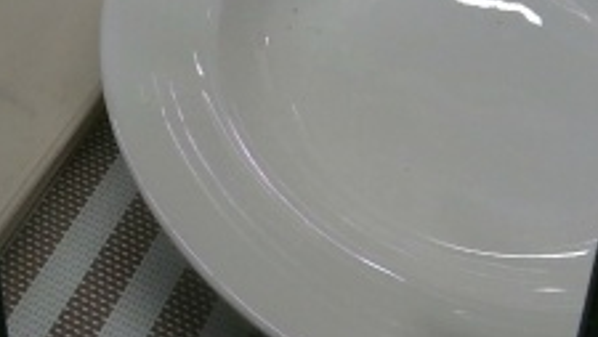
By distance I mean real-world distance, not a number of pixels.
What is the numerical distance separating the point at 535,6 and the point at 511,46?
0.064ft

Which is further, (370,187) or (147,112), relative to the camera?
(370,187)

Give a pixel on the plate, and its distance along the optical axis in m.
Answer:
(471, 168), 0.168 m

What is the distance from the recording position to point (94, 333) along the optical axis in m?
0.14

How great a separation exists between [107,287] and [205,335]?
0.03m

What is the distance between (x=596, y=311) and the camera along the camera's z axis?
3.54 inches

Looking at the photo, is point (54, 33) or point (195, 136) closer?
point (195, 136)

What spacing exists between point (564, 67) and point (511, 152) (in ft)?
0.12

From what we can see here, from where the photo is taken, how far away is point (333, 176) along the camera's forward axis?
0.16 metres

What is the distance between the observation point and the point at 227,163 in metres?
0.14

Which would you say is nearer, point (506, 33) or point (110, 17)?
point (110, 17)

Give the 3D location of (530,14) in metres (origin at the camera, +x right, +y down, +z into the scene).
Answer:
(0.073, -0.049, 0.199)

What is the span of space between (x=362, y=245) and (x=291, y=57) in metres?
0.06

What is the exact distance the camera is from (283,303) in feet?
0.38

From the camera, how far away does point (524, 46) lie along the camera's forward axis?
7.59 inches

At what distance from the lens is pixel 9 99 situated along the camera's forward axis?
0.548ft

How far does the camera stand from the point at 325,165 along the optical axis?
0.16 m

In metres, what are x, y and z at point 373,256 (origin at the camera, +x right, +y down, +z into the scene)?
(0.018, 0.022, 0.146)
